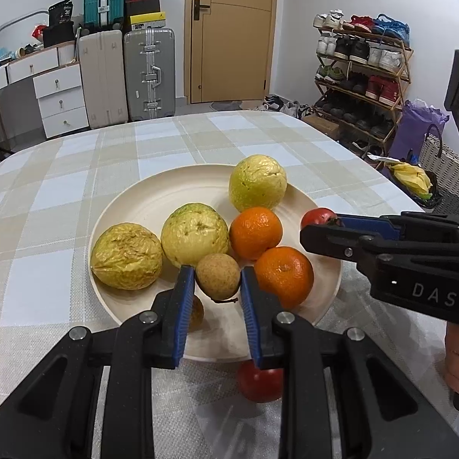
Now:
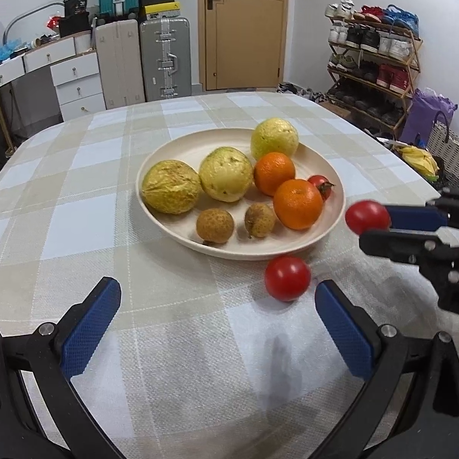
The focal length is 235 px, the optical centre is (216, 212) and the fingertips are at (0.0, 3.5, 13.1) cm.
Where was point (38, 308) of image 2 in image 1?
[2, 381]
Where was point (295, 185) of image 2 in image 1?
[281, 258]
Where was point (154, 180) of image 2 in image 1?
[103, 257]
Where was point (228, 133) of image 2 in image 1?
[204, 171]
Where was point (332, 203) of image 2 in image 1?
[325, 271]
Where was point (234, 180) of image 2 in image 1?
[203, 254]
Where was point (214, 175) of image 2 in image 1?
[177, 247]
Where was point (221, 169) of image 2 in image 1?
[186, 240]
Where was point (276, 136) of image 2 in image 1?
[259, 181]
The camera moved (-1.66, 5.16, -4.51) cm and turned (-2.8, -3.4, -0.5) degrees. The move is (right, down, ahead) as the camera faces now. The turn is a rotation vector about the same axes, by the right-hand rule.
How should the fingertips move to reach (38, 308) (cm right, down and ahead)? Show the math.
Same point in image 1: (2, 381)
Lens distortion: too large to triangulate
Depth by eye: about 15.4 cm
Right of the camera: about -16.3 cm
Down from the camera: about 8.8 cm
From the fingertips = (right, down, depth) - fingertips = (-16.3, 8.8, 15.4) - (0.0, 3.5, 13.1) = (-16.3, 5.3, 2.3) cm
Would the fingertips close on that exact spot? no
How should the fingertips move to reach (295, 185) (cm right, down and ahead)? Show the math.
Same point in image 1: (281, 258)
Lens distortion: small
Without the rotation = (281, 258) rotated by (2.8, 3.4, 0.5) degrees = (295, 248)
Shift in y = 248 - 185 = 63 px
Pixels from centre = 248 - 212 = 36 px
Depth = (focal length * move down - pixels from centre * move ahead) / shift = (235 * 5.16 - 36 * (-4.51)) / 63 = (1212.6 - (-162.36)) / 63 = 1374.96 / 63 = 21.8 cm
Right of the camera: about 7.6 cm
Down from the camera: about -2.6 cm
From the fingertips = (right, down, depth) - fingertips = (7.6, -2.6, 21.8) - (0.0, 3.5, 13.1) = (7.6, -6.1, 8.7) cm
Would the fingertips close on that exact spot? no
